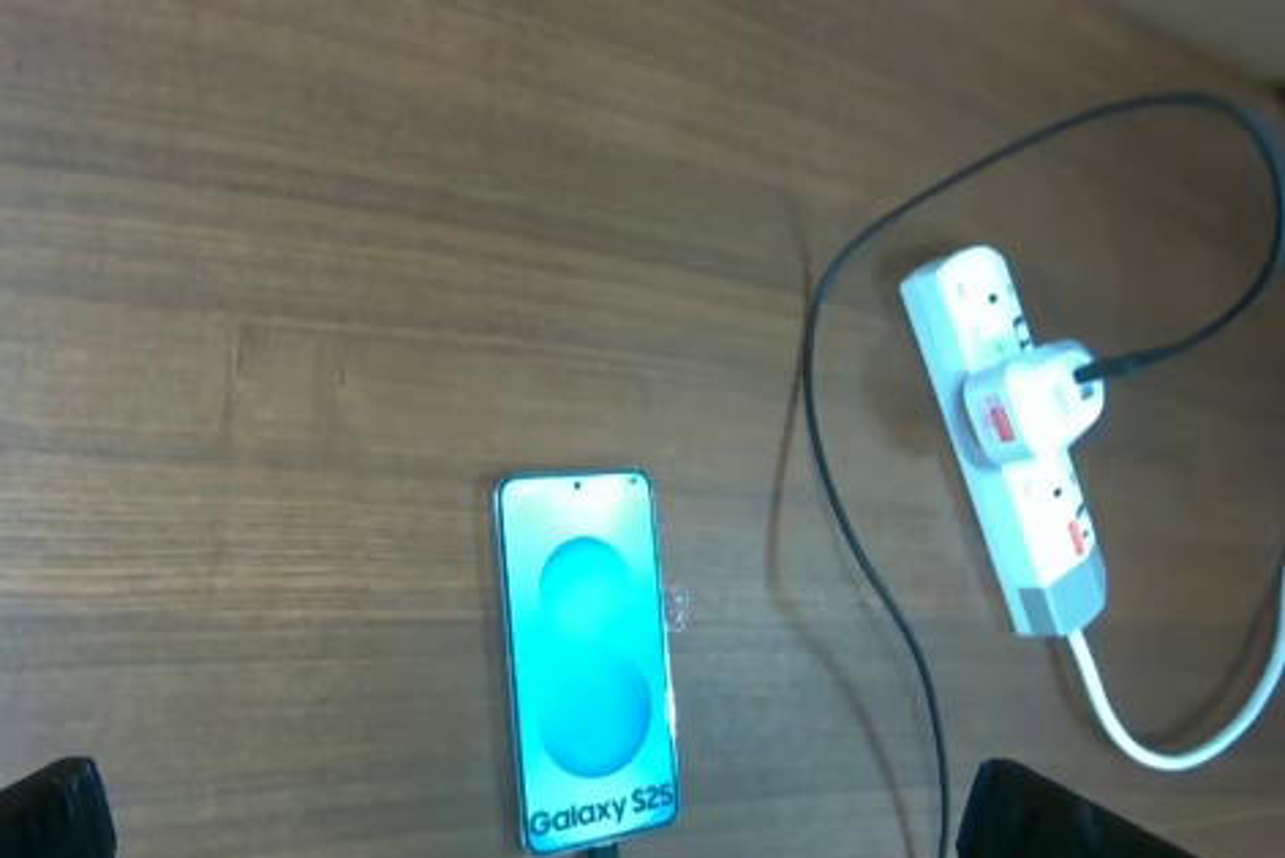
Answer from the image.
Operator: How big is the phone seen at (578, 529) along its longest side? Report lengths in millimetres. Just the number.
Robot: 145
